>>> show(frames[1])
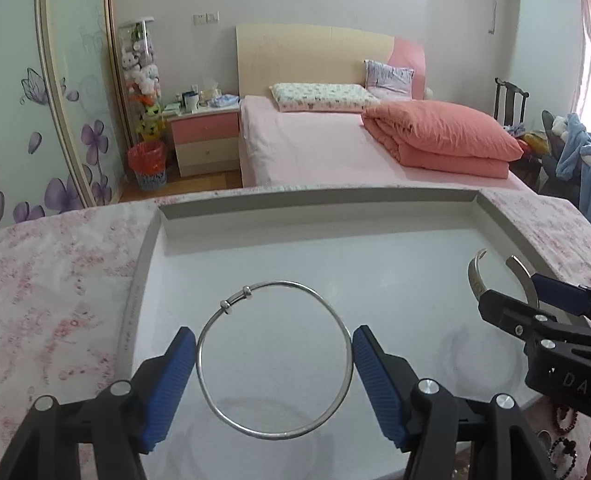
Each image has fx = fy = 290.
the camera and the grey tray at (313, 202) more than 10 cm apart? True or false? True.
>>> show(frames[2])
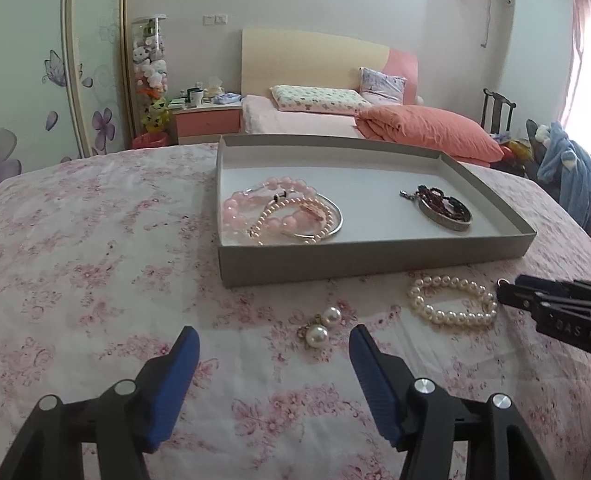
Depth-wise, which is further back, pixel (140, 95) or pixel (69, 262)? Pixel (140, 95).
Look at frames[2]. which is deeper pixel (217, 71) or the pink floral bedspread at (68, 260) Pixel (217, 71).
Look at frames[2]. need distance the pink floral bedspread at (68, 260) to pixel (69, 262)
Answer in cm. About 0.5 cm.
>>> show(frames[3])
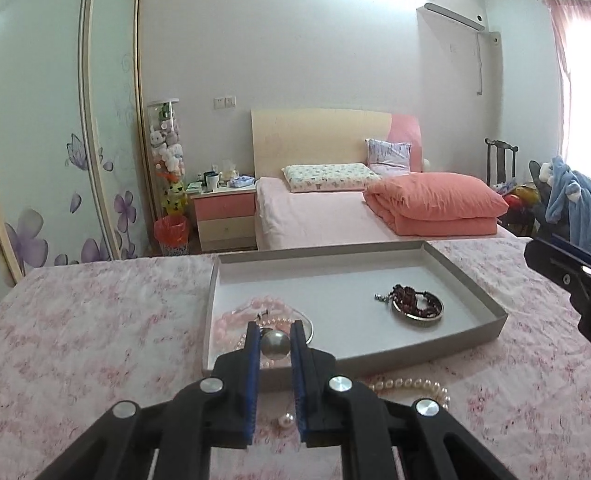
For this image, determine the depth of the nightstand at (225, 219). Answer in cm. About 206.6 cm.
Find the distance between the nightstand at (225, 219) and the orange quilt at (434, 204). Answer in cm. About 143.9 cm.
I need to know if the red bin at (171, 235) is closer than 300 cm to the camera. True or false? True.
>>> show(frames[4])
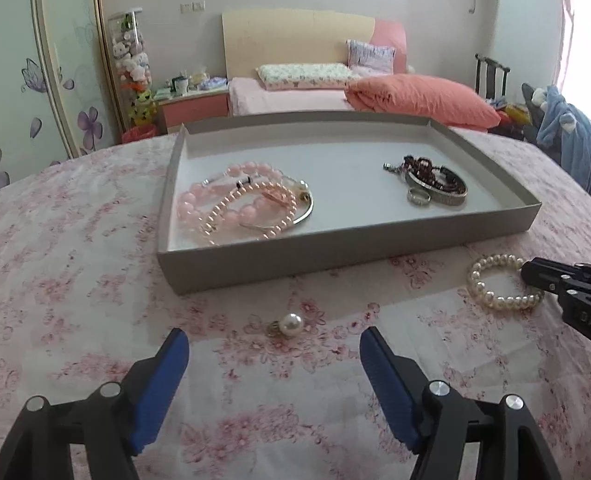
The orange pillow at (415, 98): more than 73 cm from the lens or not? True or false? True.
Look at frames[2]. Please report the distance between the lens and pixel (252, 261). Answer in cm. About 17.4 cm.
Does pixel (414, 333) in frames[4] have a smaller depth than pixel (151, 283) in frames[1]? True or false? True.
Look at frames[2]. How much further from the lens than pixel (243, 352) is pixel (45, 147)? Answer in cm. About 67.6 cm.
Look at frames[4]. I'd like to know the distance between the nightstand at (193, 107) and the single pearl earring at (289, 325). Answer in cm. About 194.7 cm.
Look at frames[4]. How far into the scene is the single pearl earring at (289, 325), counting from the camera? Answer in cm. About 14.1 cm.
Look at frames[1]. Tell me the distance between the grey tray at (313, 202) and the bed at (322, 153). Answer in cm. About 97.1 cm.
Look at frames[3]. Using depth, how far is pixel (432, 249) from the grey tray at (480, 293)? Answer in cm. About 12.5 cm.
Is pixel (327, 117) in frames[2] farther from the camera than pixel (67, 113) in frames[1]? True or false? True.
